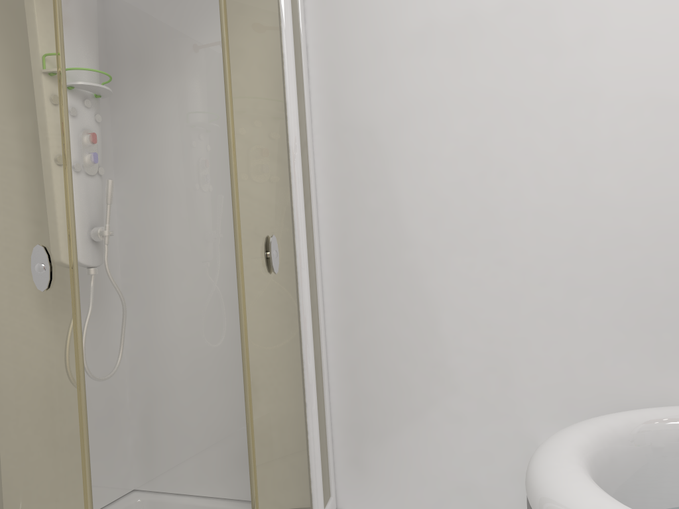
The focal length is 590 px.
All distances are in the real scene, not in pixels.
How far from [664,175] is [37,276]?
1.66 metres

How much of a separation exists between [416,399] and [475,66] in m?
1.07

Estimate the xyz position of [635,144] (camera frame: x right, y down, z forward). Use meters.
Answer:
(0.84, -0.31, 1.67)

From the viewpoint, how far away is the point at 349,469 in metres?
2.00

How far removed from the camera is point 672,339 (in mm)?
1648

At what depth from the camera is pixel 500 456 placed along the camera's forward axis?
1.82 meters

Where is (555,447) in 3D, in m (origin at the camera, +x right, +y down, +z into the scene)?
(0.48, 0.42, 1.29)

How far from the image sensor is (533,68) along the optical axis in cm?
177

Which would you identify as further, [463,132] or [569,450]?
[463,132]

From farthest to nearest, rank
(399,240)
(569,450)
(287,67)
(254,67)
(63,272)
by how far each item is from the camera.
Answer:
(399,240) → (287,67) → (254,67) → (63,272) → (569,450)

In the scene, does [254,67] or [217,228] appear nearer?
[254,67]

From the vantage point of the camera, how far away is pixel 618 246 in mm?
1693

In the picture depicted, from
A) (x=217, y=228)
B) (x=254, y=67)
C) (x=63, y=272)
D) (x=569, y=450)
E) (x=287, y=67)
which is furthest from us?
(x=217, y=228)

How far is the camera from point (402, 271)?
6.31 ft

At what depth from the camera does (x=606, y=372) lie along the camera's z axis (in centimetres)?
171

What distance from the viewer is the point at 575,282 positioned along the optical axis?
174 cm

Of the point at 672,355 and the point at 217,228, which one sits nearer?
the point at 672,355

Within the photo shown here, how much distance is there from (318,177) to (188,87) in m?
0.63

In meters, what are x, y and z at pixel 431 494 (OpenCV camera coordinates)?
(0.30, 0.77, 1.90)

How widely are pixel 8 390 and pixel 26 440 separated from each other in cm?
12

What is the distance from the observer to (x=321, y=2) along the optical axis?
2008 millimetres

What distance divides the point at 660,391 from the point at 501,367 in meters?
0.44

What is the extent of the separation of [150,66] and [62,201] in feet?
3.48
